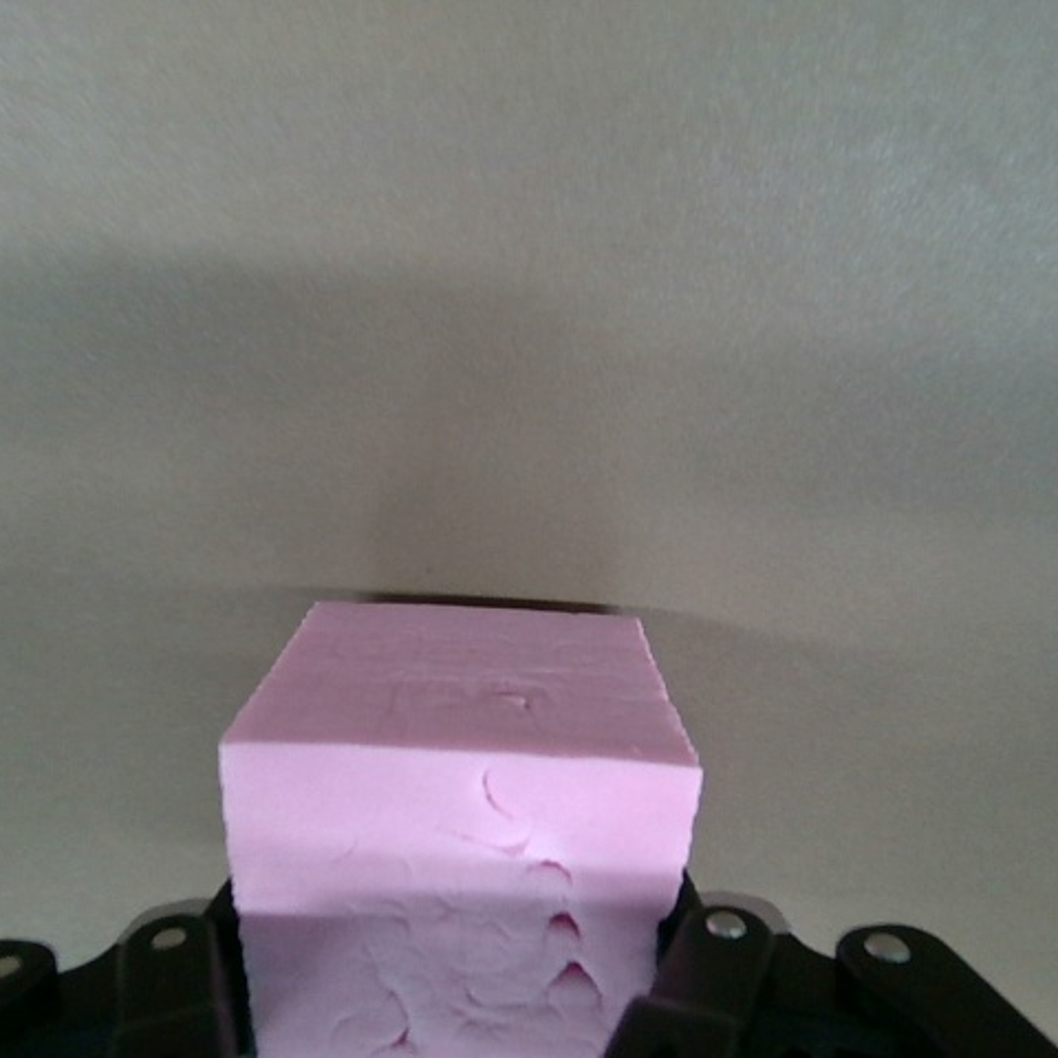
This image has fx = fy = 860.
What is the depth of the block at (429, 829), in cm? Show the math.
True size ~ 6.0 cm
Opposite edges: (228, 829), (691, 829)
Apparent size = 691 - 228 = 463 px
Distance from the camera = focal length * true size / apparent size = 860 * 6.0 / 463 = 11.1 cm
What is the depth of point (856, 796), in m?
0.189
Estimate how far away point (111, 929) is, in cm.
20.6
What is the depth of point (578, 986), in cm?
11.7
